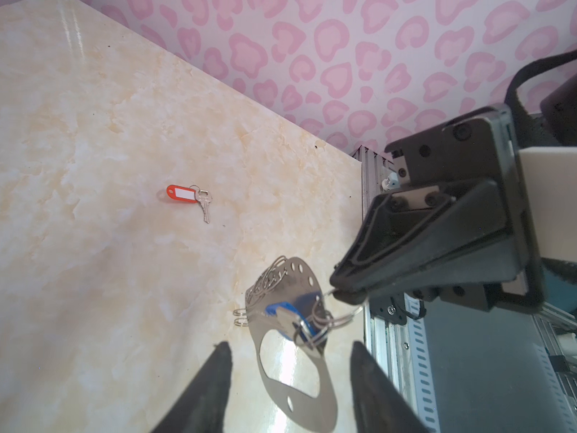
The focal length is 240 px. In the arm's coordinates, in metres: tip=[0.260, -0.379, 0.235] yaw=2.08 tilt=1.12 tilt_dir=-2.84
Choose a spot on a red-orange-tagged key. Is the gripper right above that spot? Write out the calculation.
Red-orange-tagged key: at (185, 193)
Where the gripper would land: (202, 384)
Gap right in the image ≈ -0.068 m
Gap up in the image ≈ 0.219 m
Image right, in the arm's axes = (cos(yaw), sin(yaw)) = (cos(2.08), sin(2.08)) = (-0.487, 0.873)
Image up, in the arm's axes = (-sin(yaw), cos(yaw)) = (-0.873, -0.487)
Move = gap right * image right + gap up * image up = -0.068 * (-0.487, 0.873) + 0.219 * (-0.873, -0.487) = (-0.158, -0.166) m
Target = tip + move = (0.260, -0.379) + (-0.158, -0.166) = (0.102, -0.545) m
Distance to move = sqrt((-0.158)^2 + (-0.166)^2) = 0.229 m
Lined up (within 0.02 m)? 0.229 >= 0.02, so no
